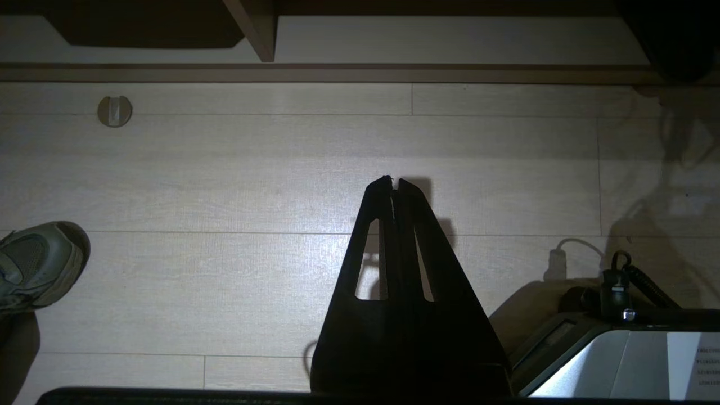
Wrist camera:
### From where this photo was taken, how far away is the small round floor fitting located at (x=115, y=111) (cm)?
about 60.9 cm

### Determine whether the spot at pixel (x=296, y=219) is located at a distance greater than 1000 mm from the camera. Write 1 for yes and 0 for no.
0

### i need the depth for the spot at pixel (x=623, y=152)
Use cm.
about 61.1 cm

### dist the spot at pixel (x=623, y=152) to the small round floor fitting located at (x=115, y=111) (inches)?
about 32.9 in

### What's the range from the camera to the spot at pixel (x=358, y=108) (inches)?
about 24.1 in

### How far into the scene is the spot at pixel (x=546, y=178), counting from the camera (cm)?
about 60.8 cm

